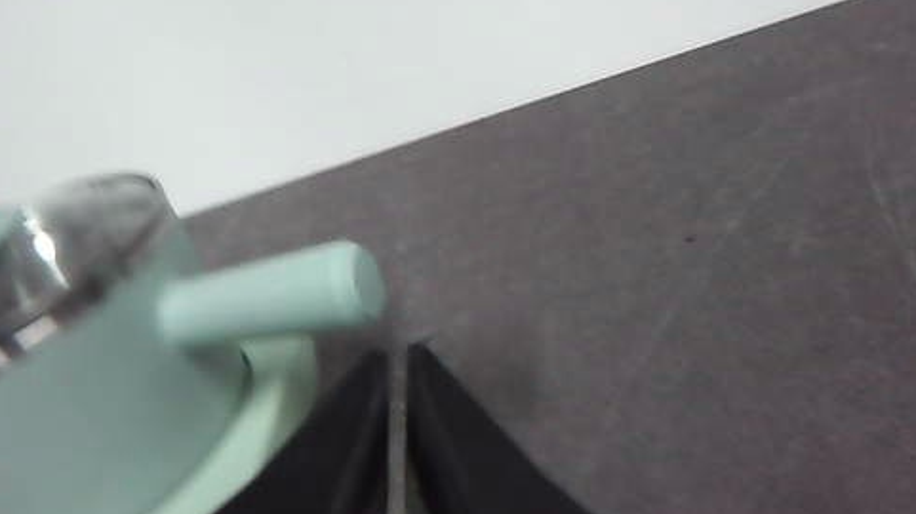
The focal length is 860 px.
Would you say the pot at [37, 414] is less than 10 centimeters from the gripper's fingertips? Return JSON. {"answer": false}
